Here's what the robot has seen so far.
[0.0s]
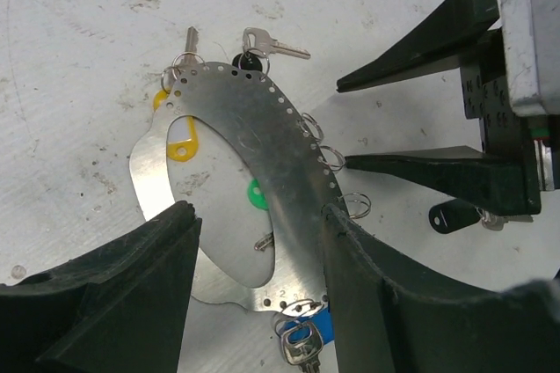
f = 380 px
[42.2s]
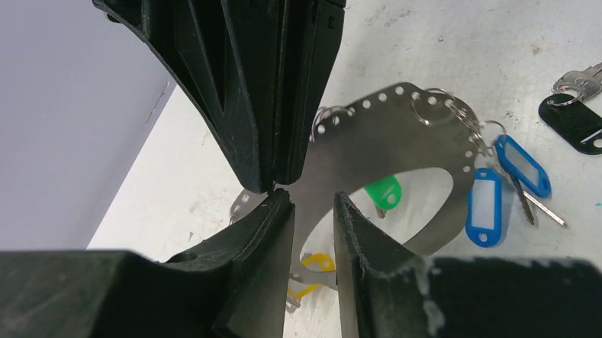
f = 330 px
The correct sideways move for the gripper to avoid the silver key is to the left.
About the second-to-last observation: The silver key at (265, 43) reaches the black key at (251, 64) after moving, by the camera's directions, 0.009 m to the left, 0.019 m down and 0.011 m back.
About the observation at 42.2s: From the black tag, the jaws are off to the left as seen in the photo.
